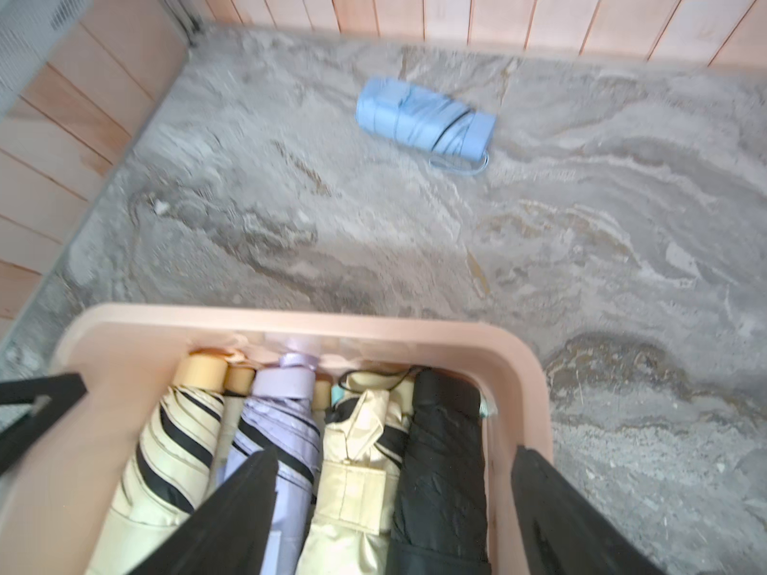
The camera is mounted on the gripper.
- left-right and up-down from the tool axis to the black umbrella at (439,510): right: 2.4 cm, down: 10.6 cm
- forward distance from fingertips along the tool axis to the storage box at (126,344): 12.0 cm
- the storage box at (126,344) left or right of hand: left
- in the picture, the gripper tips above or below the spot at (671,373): below
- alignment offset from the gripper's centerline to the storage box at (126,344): left: 19.2 cm, down: 4.9 cm
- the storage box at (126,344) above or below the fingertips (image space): above
